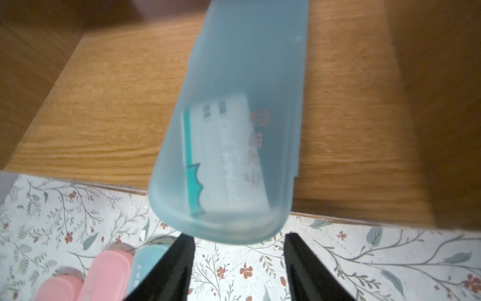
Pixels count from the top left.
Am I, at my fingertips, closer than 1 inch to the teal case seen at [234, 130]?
No.
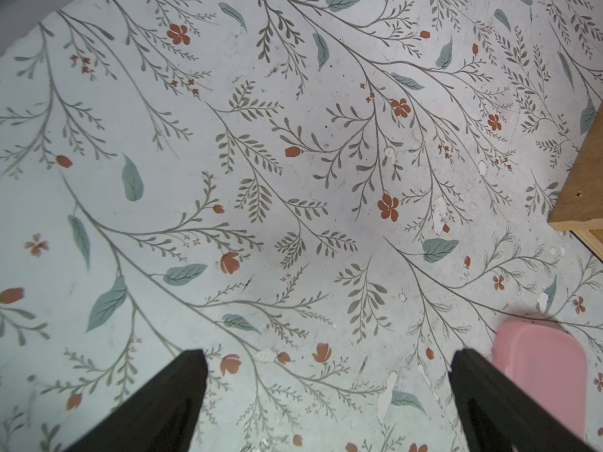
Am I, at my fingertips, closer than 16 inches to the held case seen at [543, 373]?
Yes.
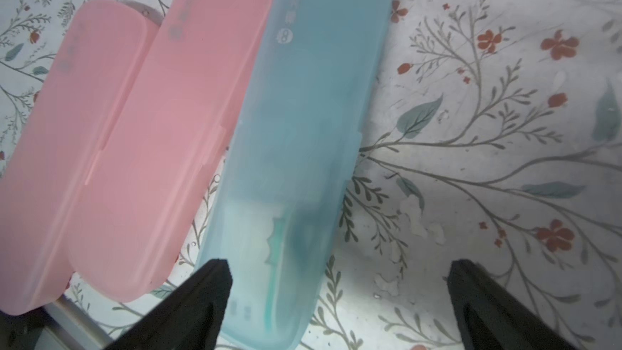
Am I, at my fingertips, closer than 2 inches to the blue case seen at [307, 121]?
No.
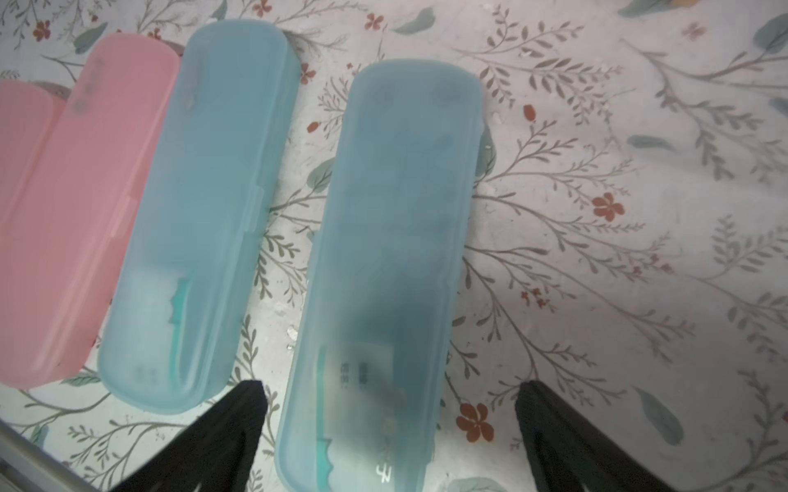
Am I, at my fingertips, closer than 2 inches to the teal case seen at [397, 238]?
No.
